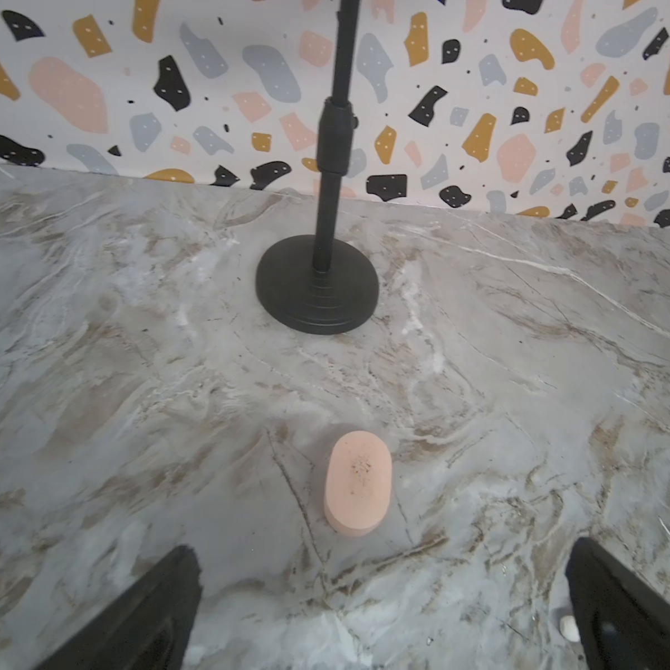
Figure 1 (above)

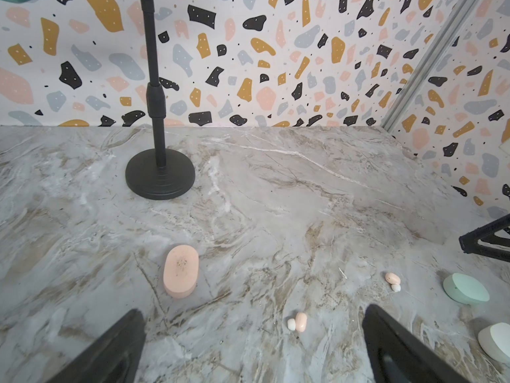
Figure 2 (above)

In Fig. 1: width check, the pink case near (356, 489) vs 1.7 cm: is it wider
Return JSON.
{"answer": true}

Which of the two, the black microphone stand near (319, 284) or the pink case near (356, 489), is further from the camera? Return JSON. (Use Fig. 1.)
{"answer": "black microphone stand"}

